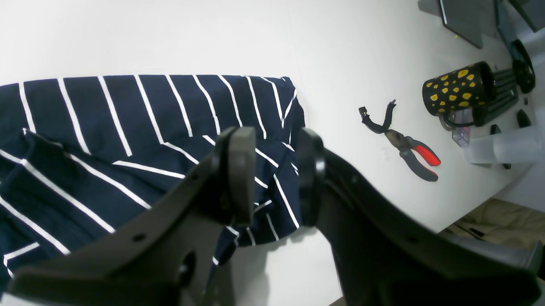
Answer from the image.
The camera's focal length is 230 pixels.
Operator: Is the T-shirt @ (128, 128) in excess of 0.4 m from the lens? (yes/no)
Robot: no
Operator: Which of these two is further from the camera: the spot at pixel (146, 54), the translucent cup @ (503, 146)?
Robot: the translucent cup @ (503, 146)
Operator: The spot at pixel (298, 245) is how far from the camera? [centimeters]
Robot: ~28.7 cm
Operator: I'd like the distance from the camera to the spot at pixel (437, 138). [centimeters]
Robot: ~48.1 cm
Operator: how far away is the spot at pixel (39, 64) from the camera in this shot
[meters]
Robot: ~0.191 m
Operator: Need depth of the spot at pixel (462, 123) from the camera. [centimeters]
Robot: ~49.9 cm
